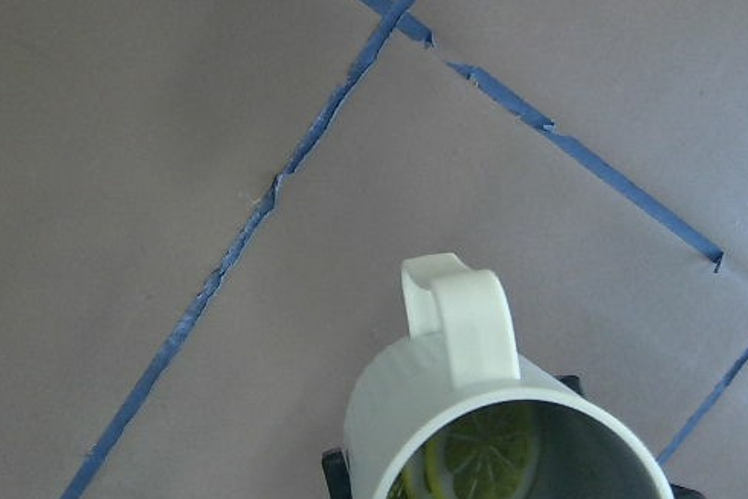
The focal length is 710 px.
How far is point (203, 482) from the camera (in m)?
0.452
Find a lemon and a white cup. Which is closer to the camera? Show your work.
Lemon: at (481, 458), depth ≈ 23.1 cm
White cup: at (620, 489), depth ≈ 20.8 cm
Depths: 20.8 < 23.1
Closer to the camera: white cup
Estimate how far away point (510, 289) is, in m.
0.464
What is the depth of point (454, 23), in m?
0.393
